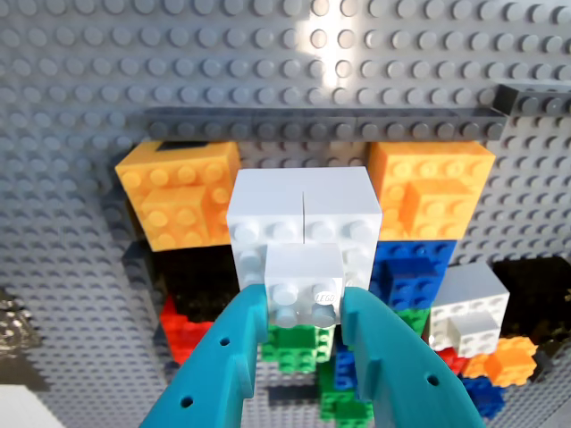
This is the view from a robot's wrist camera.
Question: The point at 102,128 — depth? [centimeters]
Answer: Somewhere near 9.8 centimeters.

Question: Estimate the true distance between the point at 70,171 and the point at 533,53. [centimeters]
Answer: Best guess: 14.9 centimeters.

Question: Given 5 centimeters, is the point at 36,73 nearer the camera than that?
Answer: no

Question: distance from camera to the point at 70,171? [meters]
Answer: I'd say 0.106 meters.

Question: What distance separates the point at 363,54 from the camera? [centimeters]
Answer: Estimated at 8.7 centimeters.

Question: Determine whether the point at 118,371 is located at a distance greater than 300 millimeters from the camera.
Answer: no

